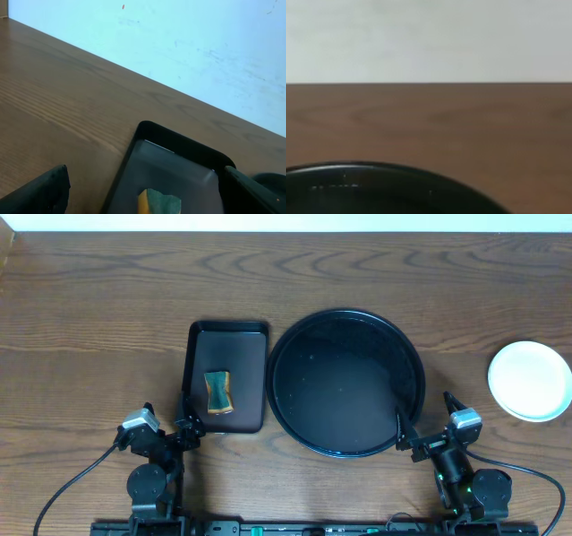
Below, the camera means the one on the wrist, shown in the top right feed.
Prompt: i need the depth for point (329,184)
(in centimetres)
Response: approximately 40.8 cm

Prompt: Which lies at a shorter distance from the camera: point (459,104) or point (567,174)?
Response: point (567,174)

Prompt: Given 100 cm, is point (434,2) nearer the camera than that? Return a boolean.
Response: true

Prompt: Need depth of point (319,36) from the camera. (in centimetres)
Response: approximately 63.1 cm

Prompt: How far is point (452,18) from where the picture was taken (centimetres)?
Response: approximately 59.2 cm

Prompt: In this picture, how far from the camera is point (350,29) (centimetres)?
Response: approximately 61.8 cm

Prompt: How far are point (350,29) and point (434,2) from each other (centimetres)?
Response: approximately 12.2 cm

